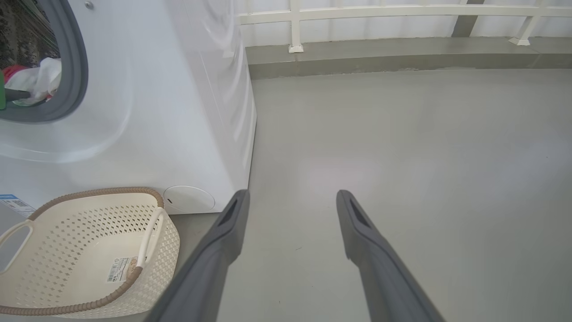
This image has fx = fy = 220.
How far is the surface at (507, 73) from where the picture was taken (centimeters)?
81.6 cm
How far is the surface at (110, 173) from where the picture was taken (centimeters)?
38.5 cm
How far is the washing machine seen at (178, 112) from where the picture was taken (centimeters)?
29.7 cm
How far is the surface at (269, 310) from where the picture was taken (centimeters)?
36.9 cm
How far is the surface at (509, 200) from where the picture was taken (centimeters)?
46.4 cm
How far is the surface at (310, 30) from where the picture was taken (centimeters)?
96.4 cm
